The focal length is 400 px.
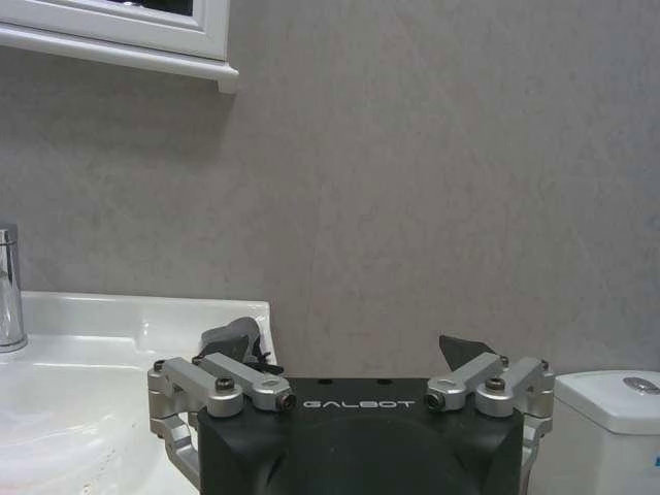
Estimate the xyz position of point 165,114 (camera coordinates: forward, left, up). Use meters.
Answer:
(0.658, 0.261, 0.225)

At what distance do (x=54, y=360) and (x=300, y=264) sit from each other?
0.43 m

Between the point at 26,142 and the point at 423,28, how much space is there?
27.21 inches

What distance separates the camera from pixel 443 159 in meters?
0.79

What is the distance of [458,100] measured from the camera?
2.509ft

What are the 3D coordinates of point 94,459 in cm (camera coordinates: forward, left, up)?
(53.5, 30.9, -28.0)

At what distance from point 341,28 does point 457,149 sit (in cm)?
31.2

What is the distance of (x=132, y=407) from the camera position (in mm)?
597

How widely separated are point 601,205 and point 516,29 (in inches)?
16.83

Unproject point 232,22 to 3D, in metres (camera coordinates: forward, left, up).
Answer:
(0.654, 0.150, 0.377)

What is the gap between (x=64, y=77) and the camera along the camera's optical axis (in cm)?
61.4

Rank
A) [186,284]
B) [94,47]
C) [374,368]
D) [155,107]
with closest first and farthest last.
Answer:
[94,47]
[155,107]
[186,284]
[374,368]

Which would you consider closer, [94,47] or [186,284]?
[94,47]

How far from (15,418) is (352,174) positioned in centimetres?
65.0

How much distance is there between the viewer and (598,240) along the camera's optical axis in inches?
35.40

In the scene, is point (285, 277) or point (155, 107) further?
point (285, 277)

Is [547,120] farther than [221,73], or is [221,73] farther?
[547,120]

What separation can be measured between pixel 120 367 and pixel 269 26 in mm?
601

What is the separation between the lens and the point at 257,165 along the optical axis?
28.24 inches

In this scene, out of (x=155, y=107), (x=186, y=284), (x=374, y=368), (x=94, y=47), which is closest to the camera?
(x=94, y=47)

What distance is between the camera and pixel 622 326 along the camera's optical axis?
37.77 inches

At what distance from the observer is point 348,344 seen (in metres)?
0.83

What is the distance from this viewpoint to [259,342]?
0.66m
